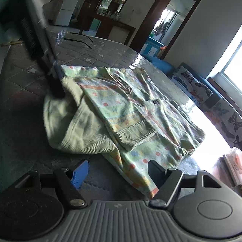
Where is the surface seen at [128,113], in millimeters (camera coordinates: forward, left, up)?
(262, -15, 14)

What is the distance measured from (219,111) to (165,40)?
3.255 metres

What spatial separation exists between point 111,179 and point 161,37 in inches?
180.90

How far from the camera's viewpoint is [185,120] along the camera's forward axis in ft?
1.288

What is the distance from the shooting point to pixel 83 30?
355.7 cm

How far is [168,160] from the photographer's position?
225 millimetres

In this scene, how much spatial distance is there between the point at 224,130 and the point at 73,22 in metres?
4.940

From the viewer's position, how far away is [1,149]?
0.397 ft

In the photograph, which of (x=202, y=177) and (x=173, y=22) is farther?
(x=173, y=22)

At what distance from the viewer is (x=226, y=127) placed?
136.8cm

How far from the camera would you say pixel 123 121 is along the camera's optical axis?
242mm

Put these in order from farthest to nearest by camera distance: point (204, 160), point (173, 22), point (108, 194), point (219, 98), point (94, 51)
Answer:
1. point (173, 22)
2. point (219, 98)
3. point (94, 51)
4. point (204, 160)
5. point (108, 194)

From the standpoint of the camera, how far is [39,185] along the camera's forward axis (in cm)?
6.0

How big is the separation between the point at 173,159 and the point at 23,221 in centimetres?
23.4

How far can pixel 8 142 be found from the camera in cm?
13.1

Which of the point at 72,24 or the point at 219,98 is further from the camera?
the point at 72,24

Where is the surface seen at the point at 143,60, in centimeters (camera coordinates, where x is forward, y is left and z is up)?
(69.9, -12.4, 32.9)
